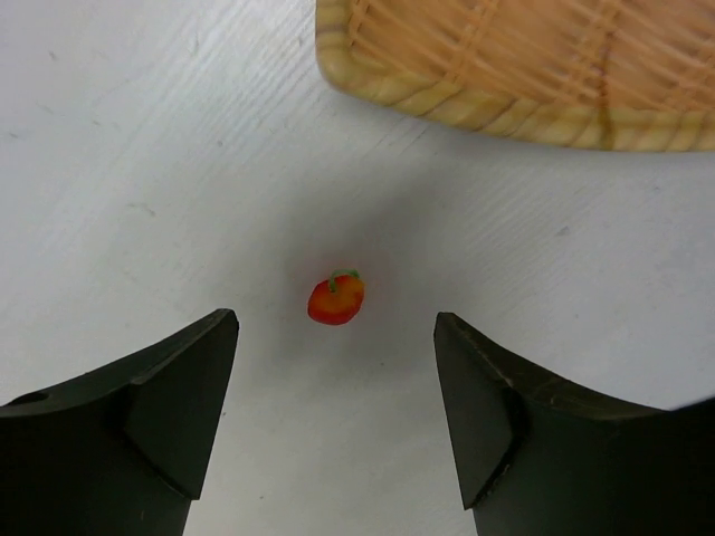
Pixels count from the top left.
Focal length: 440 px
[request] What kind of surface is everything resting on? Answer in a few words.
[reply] A whitish, lightly scuffed flat surface
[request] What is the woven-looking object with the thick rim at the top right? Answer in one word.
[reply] Basket
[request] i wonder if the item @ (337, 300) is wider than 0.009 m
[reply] Yes.
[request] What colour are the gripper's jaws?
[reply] The gripper's jaws are black.
